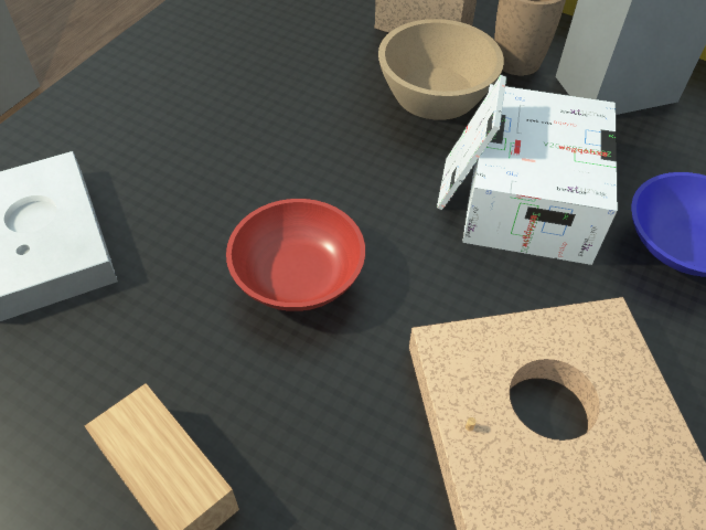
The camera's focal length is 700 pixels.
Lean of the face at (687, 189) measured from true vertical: 32°
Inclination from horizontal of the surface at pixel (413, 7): 90°
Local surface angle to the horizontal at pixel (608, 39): 90°
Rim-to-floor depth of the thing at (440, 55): 3.2 centimetres
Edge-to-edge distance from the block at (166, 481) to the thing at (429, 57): 27.0 centimetres
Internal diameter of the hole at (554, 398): 4.6 centimetres
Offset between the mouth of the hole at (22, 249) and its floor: 0.4 centimetres
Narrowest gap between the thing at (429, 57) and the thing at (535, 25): 1.1 centimetres
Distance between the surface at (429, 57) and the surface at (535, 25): 8.4 centimetres
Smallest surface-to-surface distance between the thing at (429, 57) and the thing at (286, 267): 11.6 centimetres
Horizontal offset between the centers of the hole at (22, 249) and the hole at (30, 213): 2.9 centimetres
